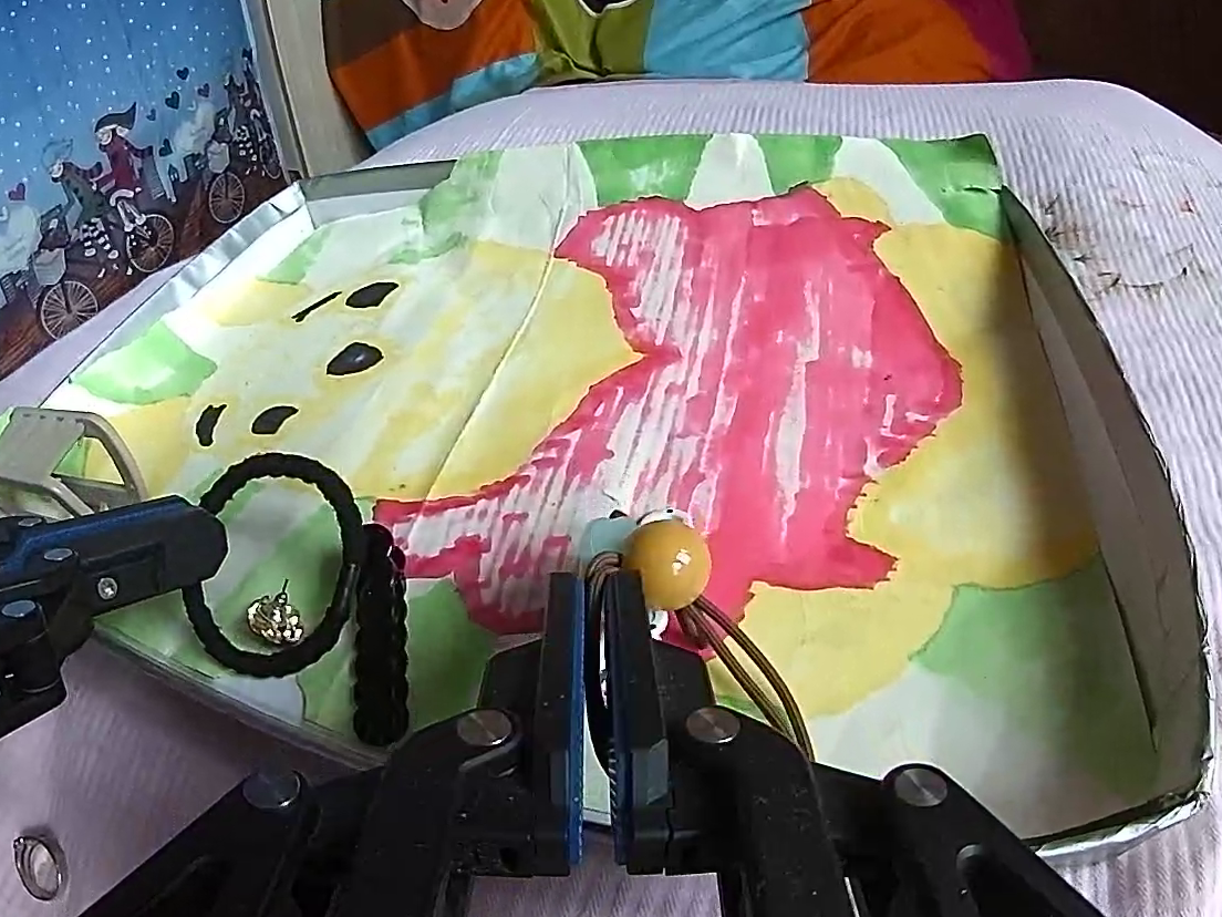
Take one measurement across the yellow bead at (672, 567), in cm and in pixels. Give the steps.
Real size ≈ 1.8 cm
Opposite edges: (646, 524), (693, 600)
Size in the image = √((693 - 646)² + (600 - 524)²) = 89 px
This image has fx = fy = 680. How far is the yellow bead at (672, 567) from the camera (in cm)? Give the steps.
Depth = focal length × real size / size in the image = 680 × 1.8 / 89 = 13.8 cm
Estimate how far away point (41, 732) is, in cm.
14.4
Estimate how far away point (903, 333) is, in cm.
20.7
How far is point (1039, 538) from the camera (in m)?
0.14
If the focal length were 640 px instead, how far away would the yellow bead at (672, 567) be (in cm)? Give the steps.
Depth = focal length × real size / size in the image = 640 × 1.8 / 89 = 12.9 cm
